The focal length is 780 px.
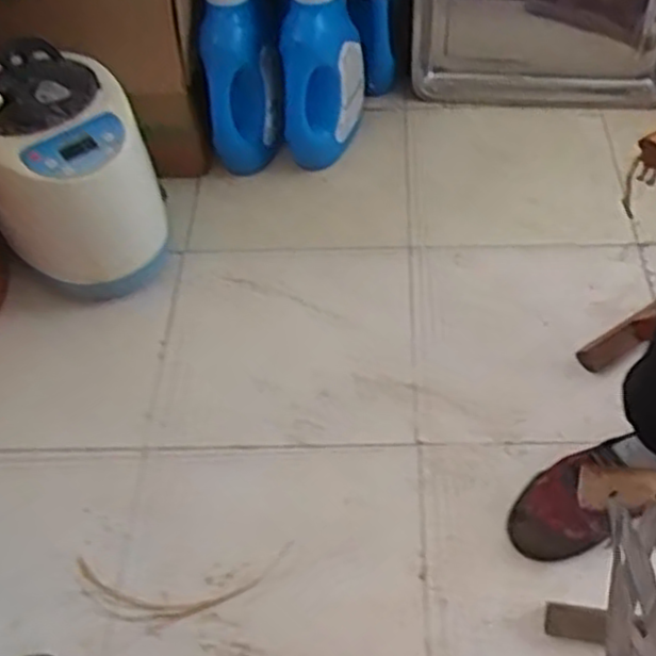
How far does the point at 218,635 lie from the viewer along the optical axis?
71.5 centimetres

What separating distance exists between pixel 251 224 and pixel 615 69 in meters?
0.612

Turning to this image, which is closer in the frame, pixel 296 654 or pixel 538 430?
pixel 296 654

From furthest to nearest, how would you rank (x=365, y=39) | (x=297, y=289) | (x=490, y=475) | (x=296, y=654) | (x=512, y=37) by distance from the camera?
1. (x=512, y=37)
2. (x=365, y=39)
3. (x=297, y=289)
4. (x=490, y=475)
5. (x=296, y=654)

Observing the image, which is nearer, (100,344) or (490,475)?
(490,475)

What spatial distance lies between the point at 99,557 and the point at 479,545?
1.243 ft

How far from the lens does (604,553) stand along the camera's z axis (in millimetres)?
721

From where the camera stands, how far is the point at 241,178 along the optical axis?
3.698 feet

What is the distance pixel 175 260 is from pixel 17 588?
432 millimetres

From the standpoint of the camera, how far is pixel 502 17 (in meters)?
1.818

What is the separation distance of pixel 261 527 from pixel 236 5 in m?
0.625

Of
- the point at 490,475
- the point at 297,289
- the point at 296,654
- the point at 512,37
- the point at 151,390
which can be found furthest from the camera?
the point at 512,37

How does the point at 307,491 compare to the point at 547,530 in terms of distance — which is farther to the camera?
the point at 307,491

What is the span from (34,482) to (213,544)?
0.209m

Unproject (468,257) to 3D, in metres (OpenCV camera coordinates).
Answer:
(0.185, -0.092, 1.017)

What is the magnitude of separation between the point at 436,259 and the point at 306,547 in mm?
429

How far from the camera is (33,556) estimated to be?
0.781 metres

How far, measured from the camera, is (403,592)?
2.401 feet

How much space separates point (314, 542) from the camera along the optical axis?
77.2 centimetres

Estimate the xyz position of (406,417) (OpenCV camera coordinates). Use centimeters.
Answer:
(8.7, 10.0, 84.9)

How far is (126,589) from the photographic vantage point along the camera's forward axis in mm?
761

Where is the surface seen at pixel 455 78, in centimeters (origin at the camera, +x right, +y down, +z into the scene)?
(20.0, -38.7, 121.6)

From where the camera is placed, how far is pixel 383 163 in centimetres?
112.6
